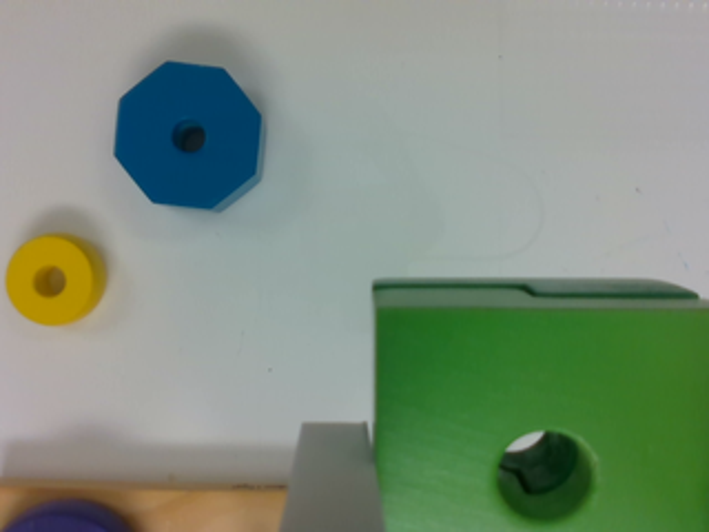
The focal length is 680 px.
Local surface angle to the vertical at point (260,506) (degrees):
88°
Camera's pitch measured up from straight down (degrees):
2°
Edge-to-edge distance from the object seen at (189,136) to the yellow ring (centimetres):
4 centimetres
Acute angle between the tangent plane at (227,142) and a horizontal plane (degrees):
2°
